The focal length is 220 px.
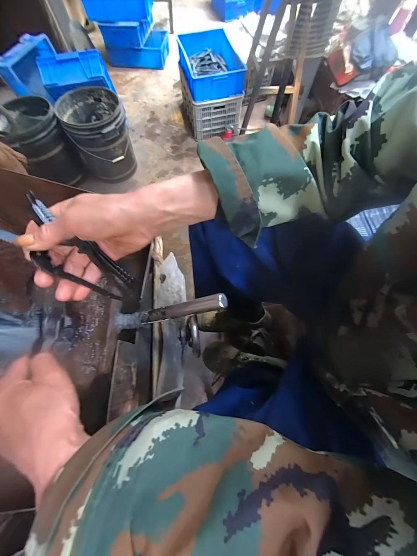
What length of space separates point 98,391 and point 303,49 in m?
1.604

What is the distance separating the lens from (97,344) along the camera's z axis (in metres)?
0.320

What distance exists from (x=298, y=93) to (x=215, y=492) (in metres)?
2.070

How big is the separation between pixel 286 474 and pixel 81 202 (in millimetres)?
304

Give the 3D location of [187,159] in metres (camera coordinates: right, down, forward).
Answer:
(-0.168, -0.936, 1.709)

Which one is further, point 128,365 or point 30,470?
point 128,365

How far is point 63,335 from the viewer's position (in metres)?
0.314

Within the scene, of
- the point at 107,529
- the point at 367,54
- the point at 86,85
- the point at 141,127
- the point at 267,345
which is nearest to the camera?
the point at 107,529

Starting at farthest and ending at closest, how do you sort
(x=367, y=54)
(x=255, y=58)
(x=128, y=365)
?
(x=255, y=58)
(x=367, y=54)
(x=128, y=365)

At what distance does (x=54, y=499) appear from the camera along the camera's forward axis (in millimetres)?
164

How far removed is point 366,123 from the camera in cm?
20.4

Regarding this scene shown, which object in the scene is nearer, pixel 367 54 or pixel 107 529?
pixel 107 529

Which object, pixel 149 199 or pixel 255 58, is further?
pixel 255 58

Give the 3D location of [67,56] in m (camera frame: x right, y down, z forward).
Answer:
(-0.822, -1.298, 1.242)

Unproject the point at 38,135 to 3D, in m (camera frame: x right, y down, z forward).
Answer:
(-0.974, -0.821, 1.238)

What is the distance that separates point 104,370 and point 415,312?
1.194ft

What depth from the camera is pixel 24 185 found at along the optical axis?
0.347 metres

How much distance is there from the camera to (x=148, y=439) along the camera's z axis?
0.634 feet

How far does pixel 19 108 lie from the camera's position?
4.389ft

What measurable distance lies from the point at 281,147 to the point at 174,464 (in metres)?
0.317

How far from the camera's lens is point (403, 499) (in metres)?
0.178

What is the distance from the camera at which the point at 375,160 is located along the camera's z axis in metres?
0.215

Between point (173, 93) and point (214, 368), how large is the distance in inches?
96.36
